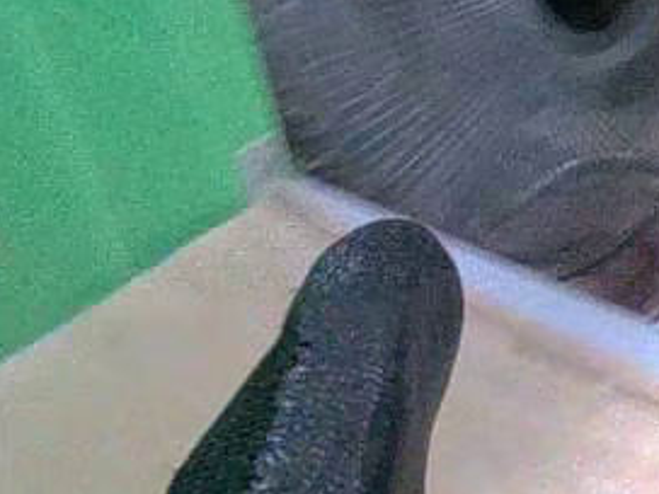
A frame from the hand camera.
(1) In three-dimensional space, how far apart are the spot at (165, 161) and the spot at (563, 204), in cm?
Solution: I get 36.4 centimetres.
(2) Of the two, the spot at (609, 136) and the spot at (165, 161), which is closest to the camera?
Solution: The spot at (165, 161) is closer.
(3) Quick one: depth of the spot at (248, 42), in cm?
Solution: Approximately 42.8 centimetres.
